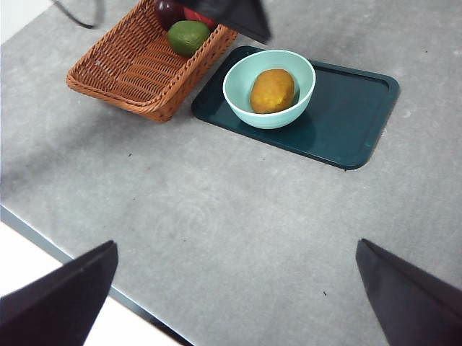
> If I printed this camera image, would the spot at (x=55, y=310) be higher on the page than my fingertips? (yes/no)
No
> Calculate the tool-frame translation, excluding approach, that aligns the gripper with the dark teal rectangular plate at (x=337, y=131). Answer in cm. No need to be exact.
13cm to the right, 3cm down
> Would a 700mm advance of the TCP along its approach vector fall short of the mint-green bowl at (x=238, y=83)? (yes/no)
No
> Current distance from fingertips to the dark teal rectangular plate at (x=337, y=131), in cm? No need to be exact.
About 34cm
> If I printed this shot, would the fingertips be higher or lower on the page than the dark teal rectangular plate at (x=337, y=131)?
Lower
